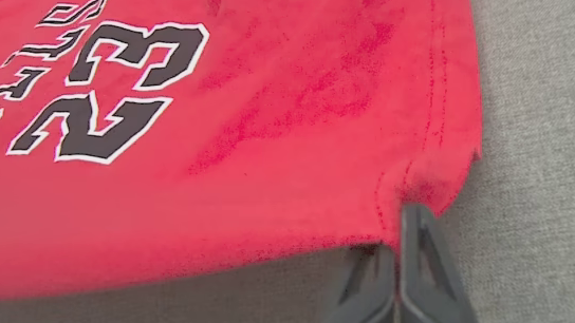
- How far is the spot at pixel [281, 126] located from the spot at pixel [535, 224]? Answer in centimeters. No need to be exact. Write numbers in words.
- ten centimetres
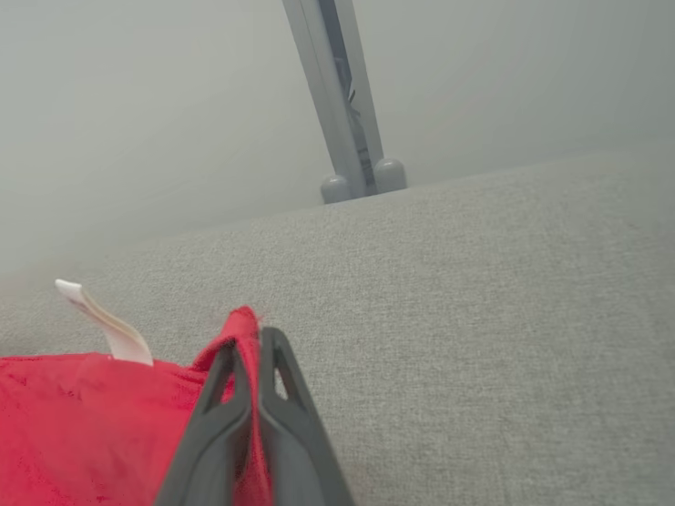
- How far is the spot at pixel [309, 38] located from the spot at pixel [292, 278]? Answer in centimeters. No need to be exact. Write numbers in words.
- thirty-nine centimetres
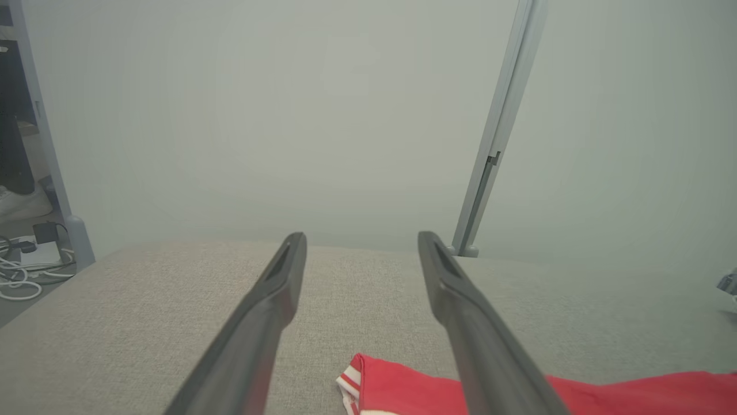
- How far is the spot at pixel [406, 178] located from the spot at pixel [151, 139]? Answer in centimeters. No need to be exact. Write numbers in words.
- sixty centimetres
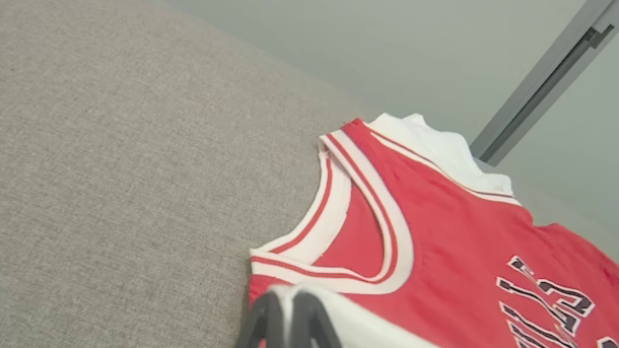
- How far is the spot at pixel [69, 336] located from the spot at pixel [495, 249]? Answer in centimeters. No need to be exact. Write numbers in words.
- twenty-eight centimetres
